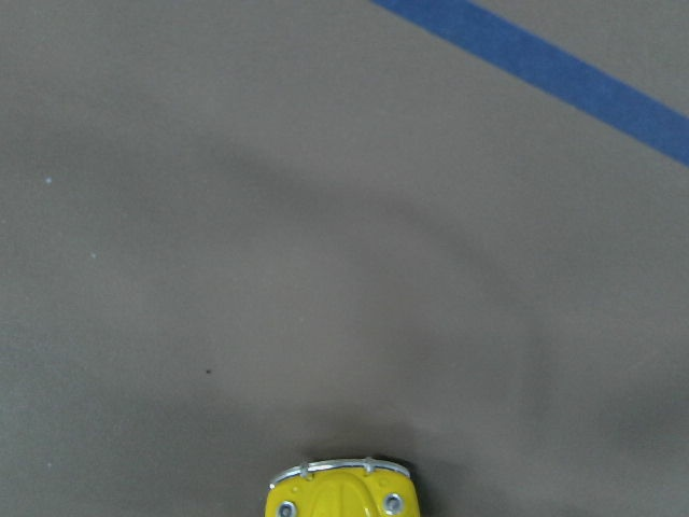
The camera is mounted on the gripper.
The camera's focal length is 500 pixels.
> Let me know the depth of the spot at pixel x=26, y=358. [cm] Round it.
16 centimeters
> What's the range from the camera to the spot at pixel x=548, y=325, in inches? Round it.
6 inches
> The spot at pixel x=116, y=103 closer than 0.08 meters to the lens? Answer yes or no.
No
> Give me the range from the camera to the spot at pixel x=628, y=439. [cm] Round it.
17 centimeters
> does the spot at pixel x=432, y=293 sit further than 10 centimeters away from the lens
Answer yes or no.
Yes
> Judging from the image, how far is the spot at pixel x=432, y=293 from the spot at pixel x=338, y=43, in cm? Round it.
7 centimeters
